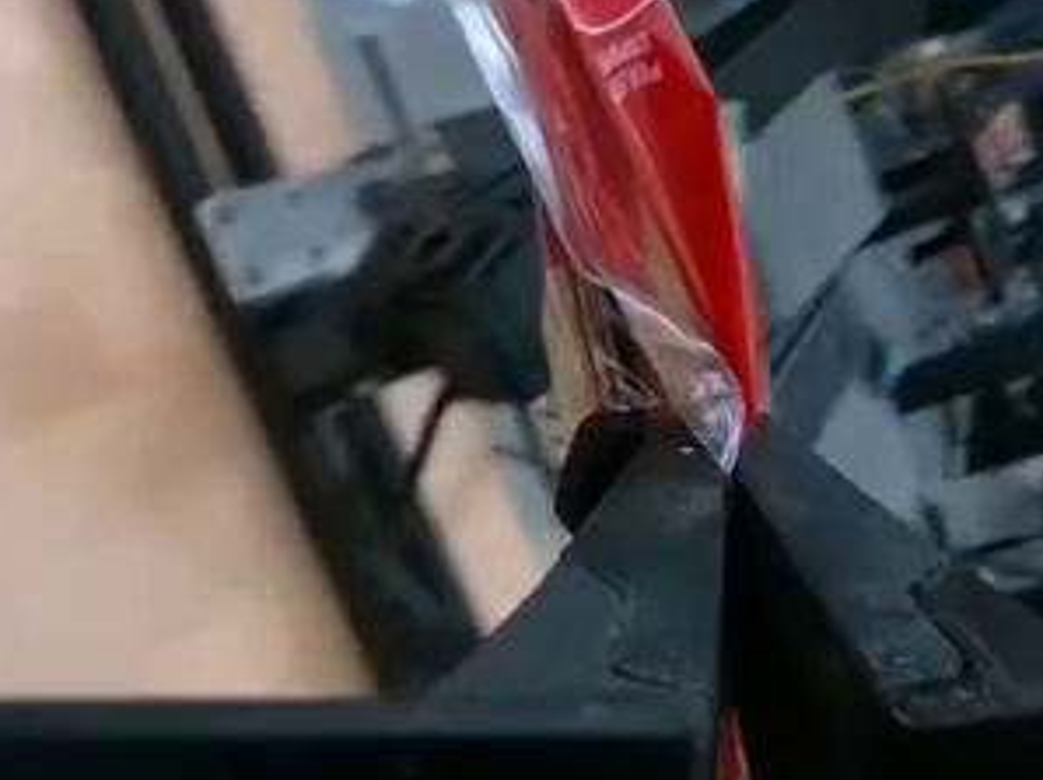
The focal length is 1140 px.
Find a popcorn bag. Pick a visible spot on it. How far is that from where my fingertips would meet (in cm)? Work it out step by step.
Where the fingertips would meet: at (716, 482), depth: about 11.0 cm
Popcorn bag: at (589, 64), depth: about 10.5 cm
Forward = object depth - fingertip depth = 10.5 - 11.0 = -0.5 cm
Right of the fingertips: about -1.2 cm
Down from the fingertips: about -3.9 cm
Distance = sqrt(forward^2 + right^2 + down^2) = sqrt((-0.5)^2 + (-1.2)^2 + (-3.9)^2) = 4.1 cm
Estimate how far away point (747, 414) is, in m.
0.100
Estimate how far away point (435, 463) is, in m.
0.613
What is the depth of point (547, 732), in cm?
3.4
